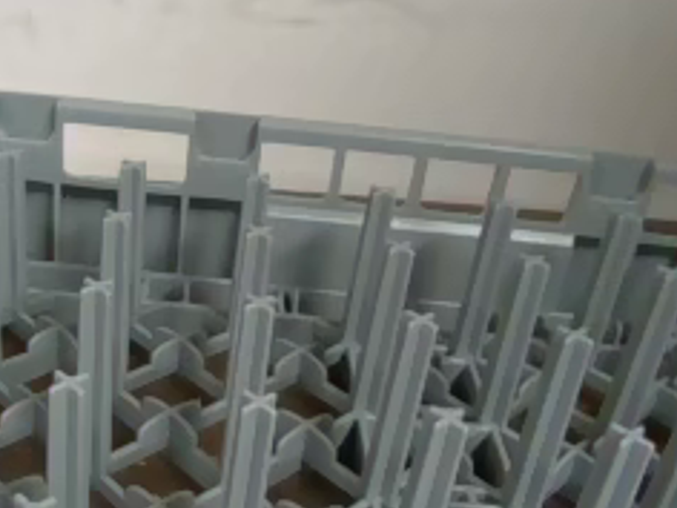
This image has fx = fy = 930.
I'd like the distance from the camera to pixel (316, 58).
Close to 595 mm.

depth of pixel (156, 222)
Approximately 450 mm.

In three-dimensional space, how far apart are pixel (239, 121) and pixel (316, 58)?
About 165 mm, straight-line.

Compared with pixel (87, 262), is pixel (440, 420) closer to the camera?
yes

Find the distance between pixel (239, 121) and the camera.
It's 445 mm away.

Say whether pixel (325, 345) is located less than 220 mm from the camera that shot this.
no

Depth estimate for pixel (136, 383), please.
Approximately 387 mm.

